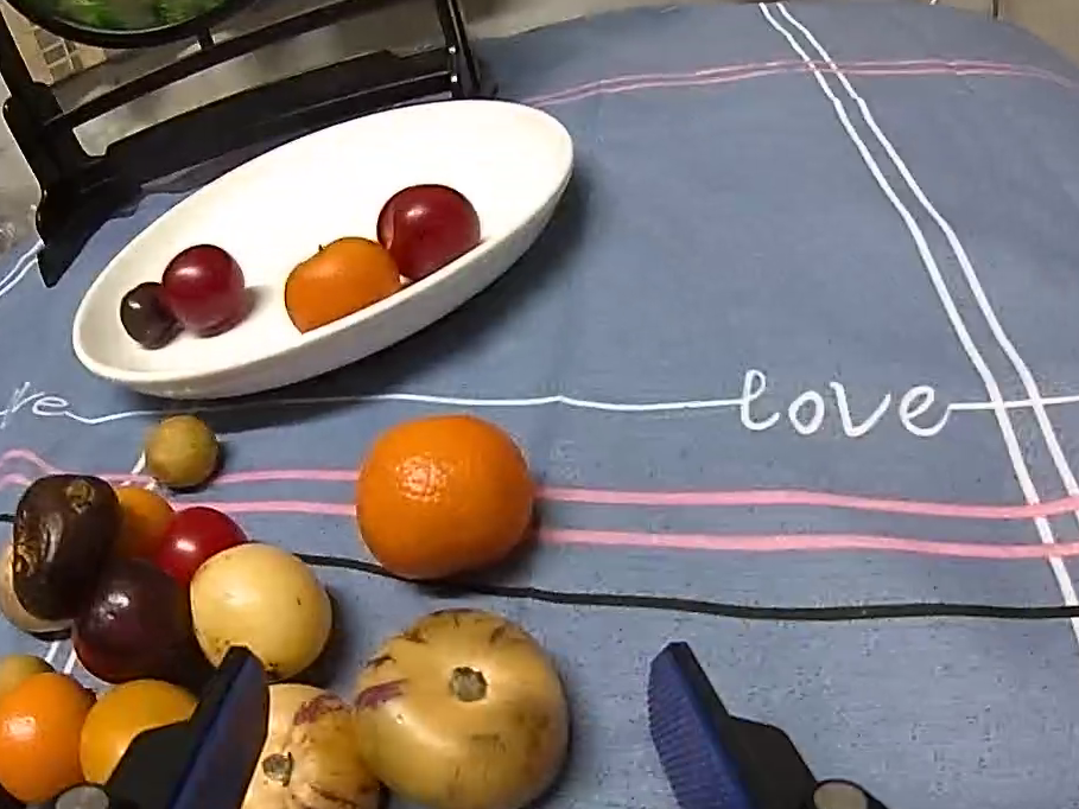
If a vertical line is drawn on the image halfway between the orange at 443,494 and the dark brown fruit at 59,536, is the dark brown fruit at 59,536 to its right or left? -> Left
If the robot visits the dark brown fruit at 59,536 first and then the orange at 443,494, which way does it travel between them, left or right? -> Right
